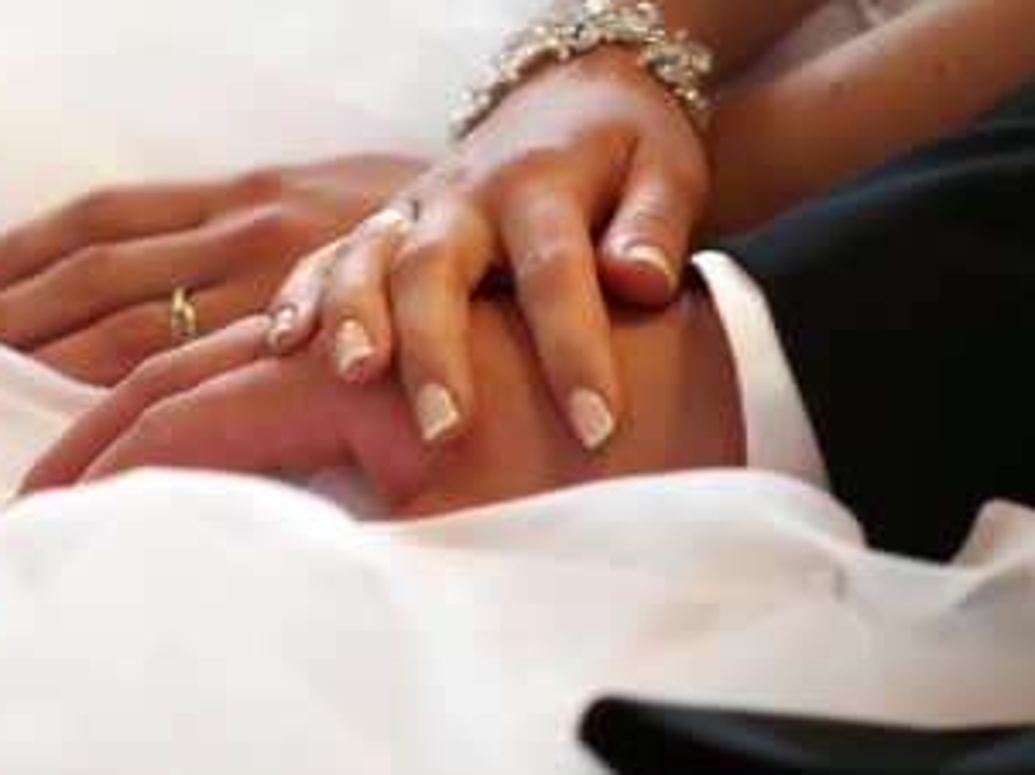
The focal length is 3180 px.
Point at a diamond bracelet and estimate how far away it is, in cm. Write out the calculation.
Position in the image: (594, 36)
Endpoints: (467, 90), (711, 53)
Size in pixels = √((711 − 467)² + (90 − 53)²) = 247 px
Real size ≈ 6.2 cm
Distance = focal length × real size ÷ size in pixels = 3180 × 6.2 ÷ 247 = 79.8 cm
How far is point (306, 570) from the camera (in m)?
0.612
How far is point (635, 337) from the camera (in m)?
0.688
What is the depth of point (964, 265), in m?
0.657
